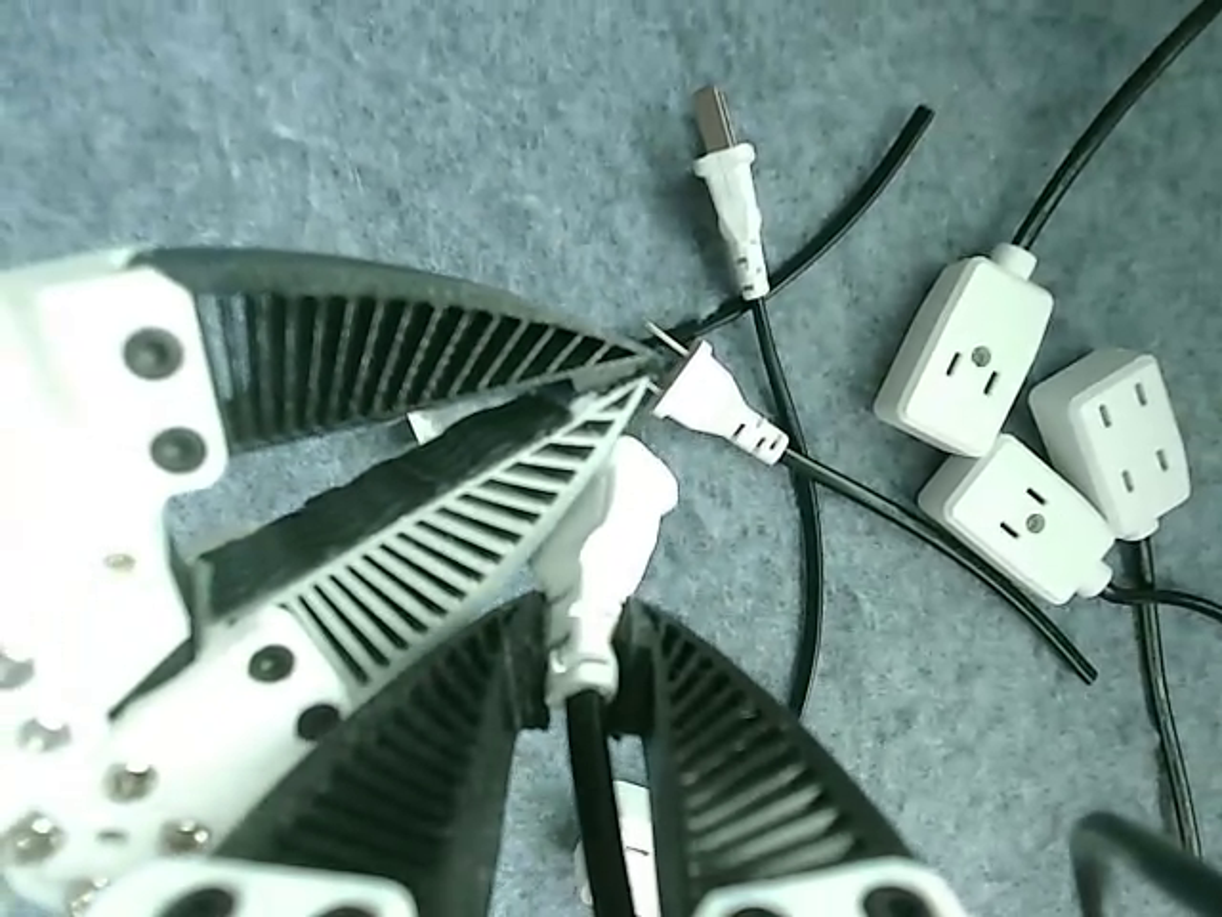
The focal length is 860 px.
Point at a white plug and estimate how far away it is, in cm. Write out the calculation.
Position in the image: (621, 493)
Opposite edges: (547, 702), (636, 439)
Size in pixels = √((636 - 547)² + (702 - 439)²) = 278 px
Actual size ≈ 4.0 cm
Depth = focal length · actual size / size in pixels = 860 · 4.0 / 278 = 12.4 cm
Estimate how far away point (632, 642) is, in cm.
11.3
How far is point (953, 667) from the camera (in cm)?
26.4
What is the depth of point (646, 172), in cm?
23.1
